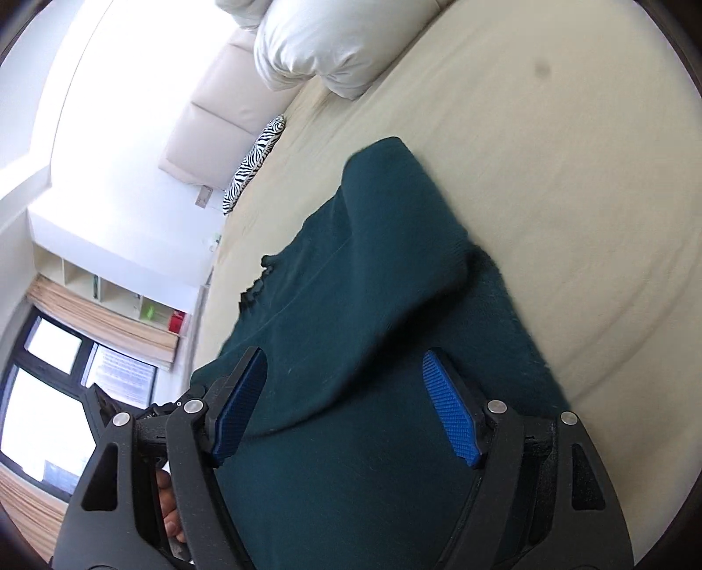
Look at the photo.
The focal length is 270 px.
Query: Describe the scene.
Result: A dark green garment lies partly folded on a bed with a beige sheet, in front of an open gripper with blue pads. White pillows and a zebra-print cushion are at the edges of the bed. In the tilted background are a window with curtains, a shelf with a few items, and a hand beside another black device.
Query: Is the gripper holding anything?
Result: No, its blue-padded jaws are open and don't appear to be gripping anything.
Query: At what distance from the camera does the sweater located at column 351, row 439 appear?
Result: about 15.6cm
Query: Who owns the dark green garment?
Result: The photo can't tell me that.
